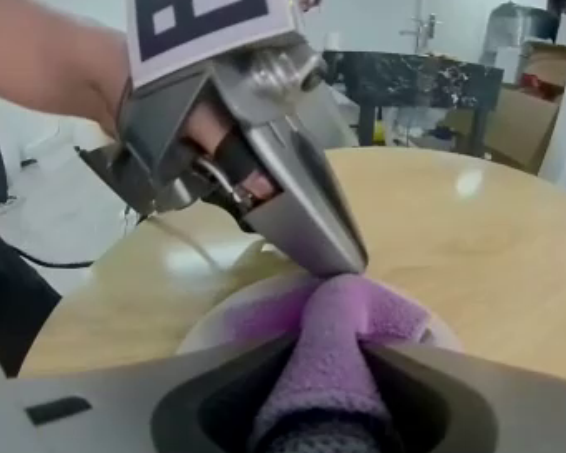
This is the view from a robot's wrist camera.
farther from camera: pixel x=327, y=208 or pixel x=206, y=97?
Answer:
pixel x=327, y=208
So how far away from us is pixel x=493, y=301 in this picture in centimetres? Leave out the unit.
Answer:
13.0
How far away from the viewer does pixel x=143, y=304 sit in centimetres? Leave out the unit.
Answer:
17.4
